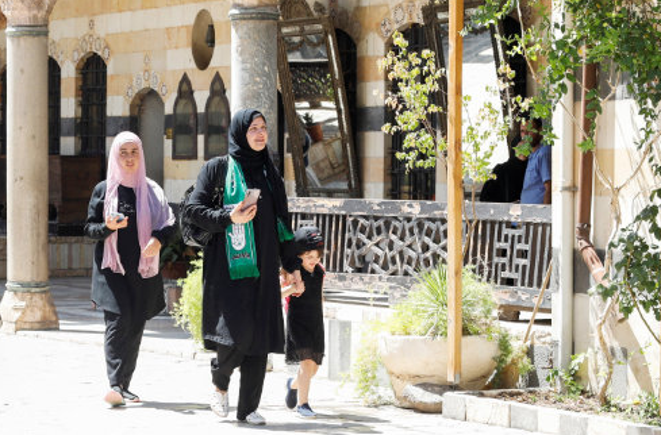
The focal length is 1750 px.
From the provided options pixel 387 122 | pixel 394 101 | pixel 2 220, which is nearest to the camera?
pixel 394 101

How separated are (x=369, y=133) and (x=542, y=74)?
19.3 feet

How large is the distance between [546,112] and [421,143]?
0.95 meters

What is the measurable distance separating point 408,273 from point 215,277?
2.19 meters

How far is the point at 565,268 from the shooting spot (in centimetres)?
983

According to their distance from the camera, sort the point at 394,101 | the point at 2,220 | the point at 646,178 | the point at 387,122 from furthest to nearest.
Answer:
1. the point at 2,220
2. the point at 387,122
3. the point at 394,101
4. the point at 646,178

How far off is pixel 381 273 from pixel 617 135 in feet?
7.72

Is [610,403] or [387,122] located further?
[387,122]

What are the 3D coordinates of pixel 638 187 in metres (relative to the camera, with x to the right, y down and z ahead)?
(1.64, -0.16, 9.46)

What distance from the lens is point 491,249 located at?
1105 cm

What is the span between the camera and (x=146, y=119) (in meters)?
19.6

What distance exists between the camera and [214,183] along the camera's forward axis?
378 inches

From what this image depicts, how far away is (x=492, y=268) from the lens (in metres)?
10.8

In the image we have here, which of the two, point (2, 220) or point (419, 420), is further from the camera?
point (2, 220)

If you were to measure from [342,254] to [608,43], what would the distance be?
3369 mm

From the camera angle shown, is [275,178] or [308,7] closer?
[275,178]

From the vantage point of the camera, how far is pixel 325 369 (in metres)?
11.7

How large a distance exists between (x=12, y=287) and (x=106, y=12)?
20.7ft

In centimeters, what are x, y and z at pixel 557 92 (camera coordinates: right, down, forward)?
(122, -67, 949)

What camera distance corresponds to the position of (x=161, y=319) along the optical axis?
15.3 m

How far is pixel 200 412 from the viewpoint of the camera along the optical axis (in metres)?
9.99

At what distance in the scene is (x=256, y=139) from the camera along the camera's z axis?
948 centimetres

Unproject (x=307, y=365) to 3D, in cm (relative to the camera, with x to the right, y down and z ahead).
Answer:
(-13, 82, 980)
